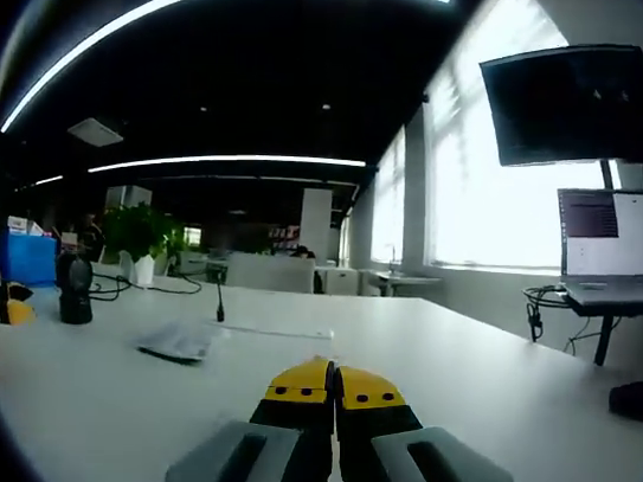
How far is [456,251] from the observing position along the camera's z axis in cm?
161.9

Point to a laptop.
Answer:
[609,248]

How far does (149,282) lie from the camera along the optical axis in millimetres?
822

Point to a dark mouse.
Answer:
(636, 399)

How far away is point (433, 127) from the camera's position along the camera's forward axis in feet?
6.838

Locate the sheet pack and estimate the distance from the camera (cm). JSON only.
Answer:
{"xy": [174, 341], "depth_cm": 32.9}

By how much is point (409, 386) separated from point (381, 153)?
4184 mm

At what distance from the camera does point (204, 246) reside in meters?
4.922

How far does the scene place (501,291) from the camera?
3.290 ft

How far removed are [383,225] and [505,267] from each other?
2651 mm

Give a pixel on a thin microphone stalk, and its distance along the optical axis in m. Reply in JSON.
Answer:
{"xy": [220, 306], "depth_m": 0.526}

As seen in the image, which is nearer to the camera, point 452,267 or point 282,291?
point 282,291

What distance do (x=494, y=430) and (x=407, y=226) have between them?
2.516 metres

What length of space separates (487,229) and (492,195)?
0.673 ft

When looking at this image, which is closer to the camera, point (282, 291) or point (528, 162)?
point (528, 162)

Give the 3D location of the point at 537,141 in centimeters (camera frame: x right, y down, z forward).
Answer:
(51.5, -24.9, 40.5)

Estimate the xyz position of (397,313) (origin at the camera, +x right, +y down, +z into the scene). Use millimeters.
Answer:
(246, 238, 775)

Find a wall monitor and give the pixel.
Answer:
[580,105]

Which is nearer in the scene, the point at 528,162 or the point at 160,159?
the point at 528,162

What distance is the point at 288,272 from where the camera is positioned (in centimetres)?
121.0

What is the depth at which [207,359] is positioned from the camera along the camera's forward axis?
0.325 metres

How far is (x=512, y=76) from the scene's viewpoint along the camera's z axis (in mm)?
415
